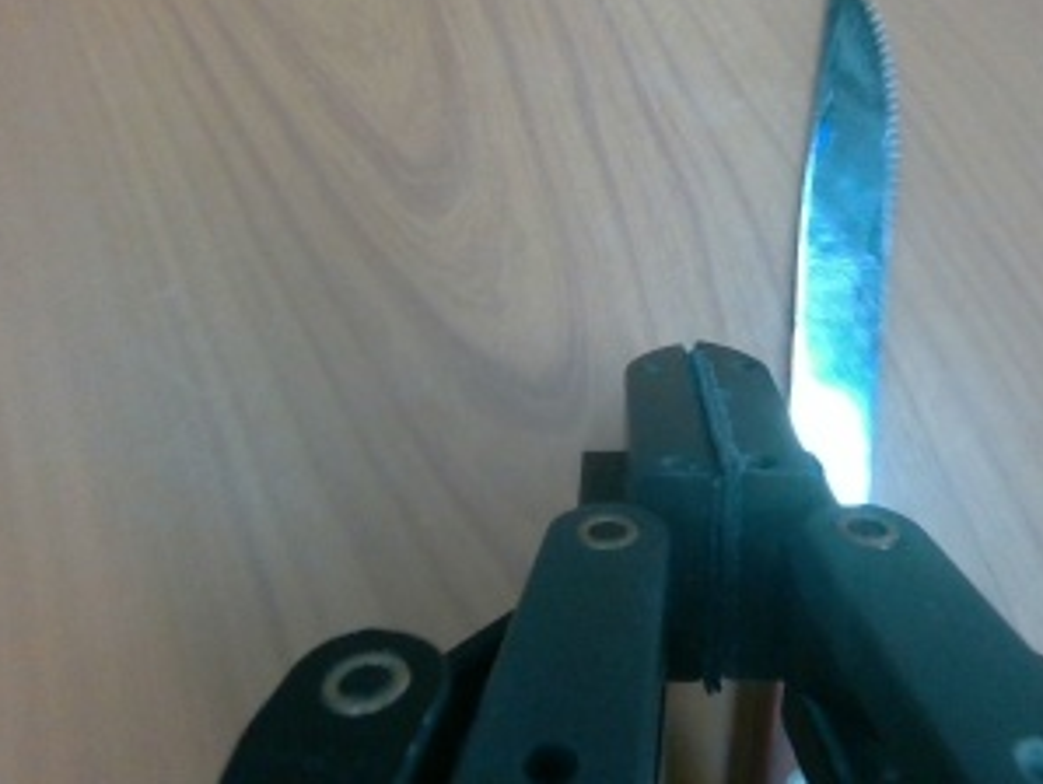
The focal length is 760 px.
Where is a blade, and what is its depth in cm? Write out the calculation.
Position in the image: (852, 131)
Edge pixels: (803, 231), (887, 237)
Span in pixels = sqrt((887 - 803)**2 + (237 - 231)**2) = 84 px
True span ~ 1.5 cm
Depth = focal length * true span / span in pixels = 760 * 1.5 / 84 = 13.6 cm
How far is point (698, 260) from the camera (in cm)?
13.6
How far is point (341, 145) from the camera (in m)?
0.146
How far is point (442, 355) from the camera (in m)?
0.135
